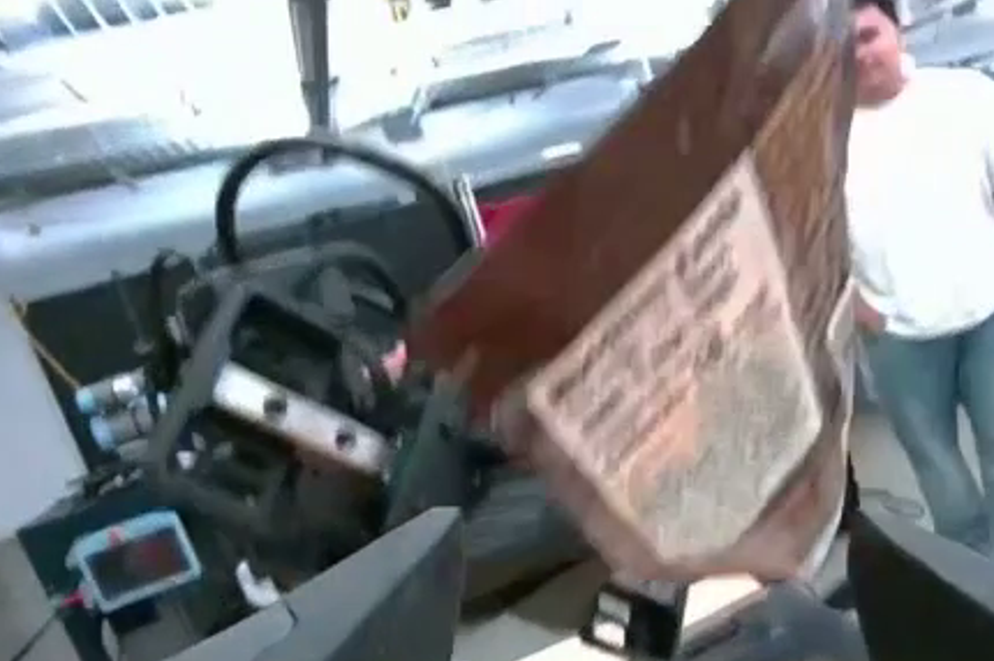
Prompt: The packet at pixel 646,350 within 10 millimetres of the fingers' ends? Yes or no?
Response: no

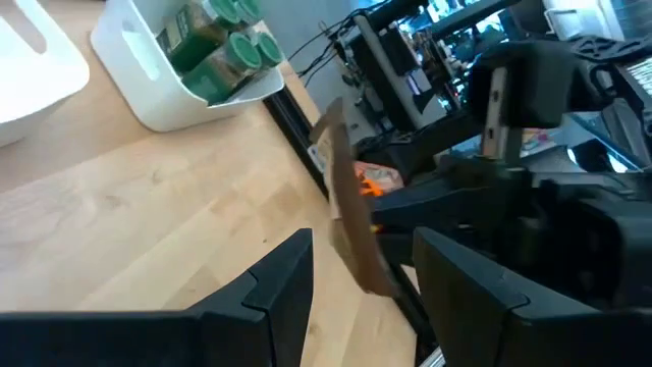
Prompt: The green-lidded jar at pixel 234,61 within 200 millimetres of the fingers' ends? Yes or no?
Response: no

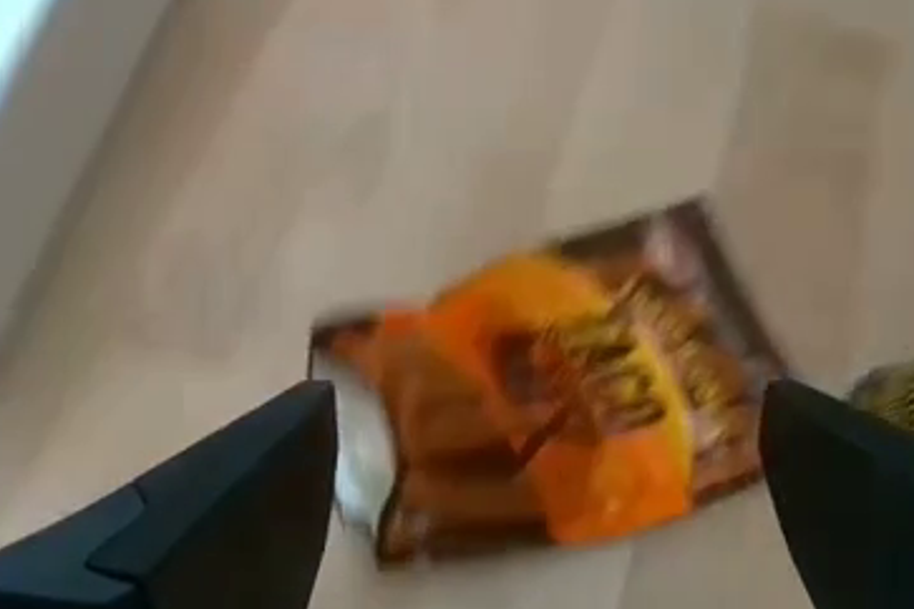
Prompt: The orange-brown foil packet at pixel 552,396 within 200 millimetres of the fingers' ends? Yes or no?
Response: yes

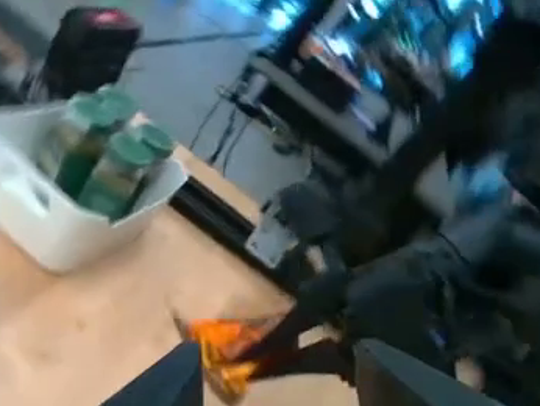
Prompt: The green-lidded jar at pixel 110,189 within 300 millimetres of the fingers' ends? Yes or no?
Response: no

